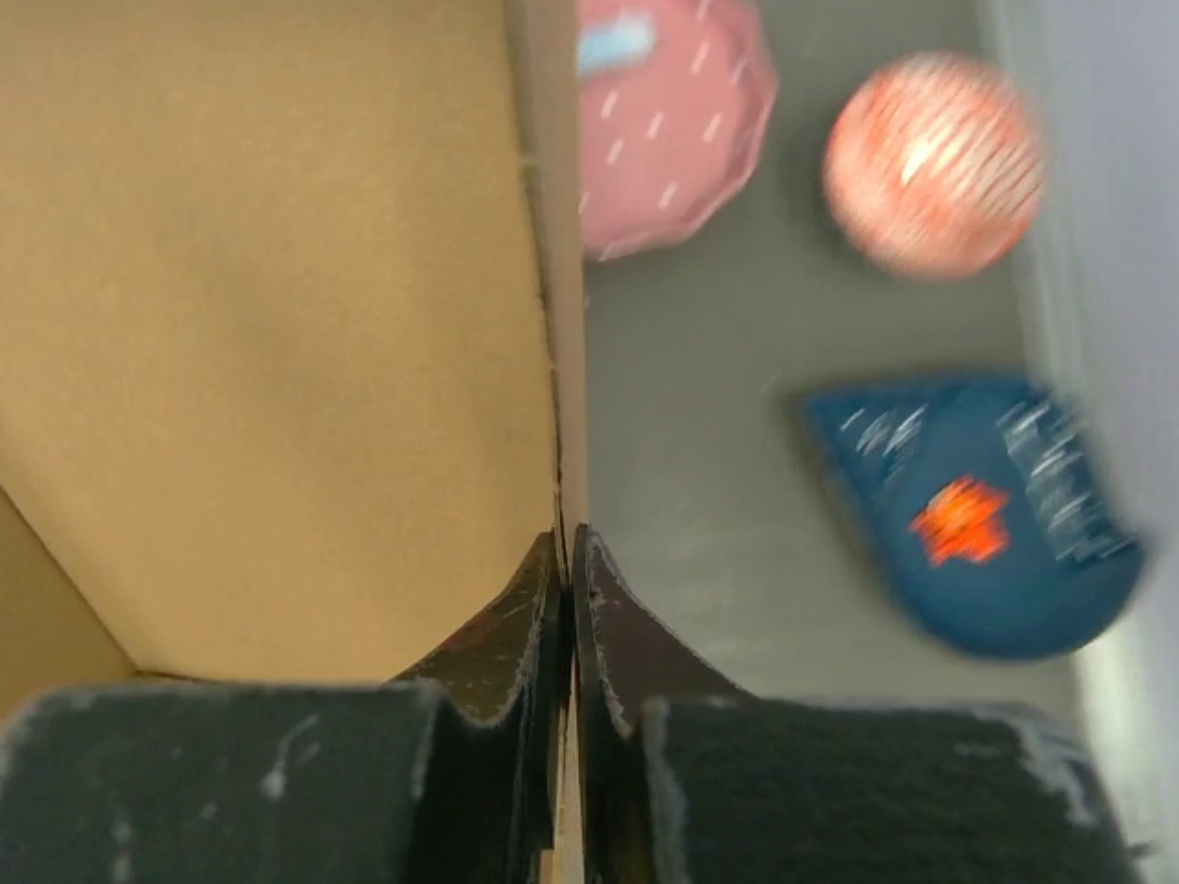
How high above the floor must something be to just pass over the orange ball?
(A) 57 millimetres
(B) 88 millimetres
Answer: A
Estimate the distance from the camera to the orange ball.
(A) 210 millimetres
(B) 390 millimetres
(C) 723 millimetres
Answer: B
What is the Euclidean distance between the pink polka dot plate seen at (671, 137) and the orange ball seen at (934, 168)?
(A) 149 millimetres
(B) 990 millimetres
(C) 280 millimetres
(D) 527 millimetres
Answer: A
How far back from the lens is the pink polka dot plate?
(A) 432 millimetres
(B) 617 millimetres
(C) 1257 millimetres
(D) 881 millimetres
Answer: A
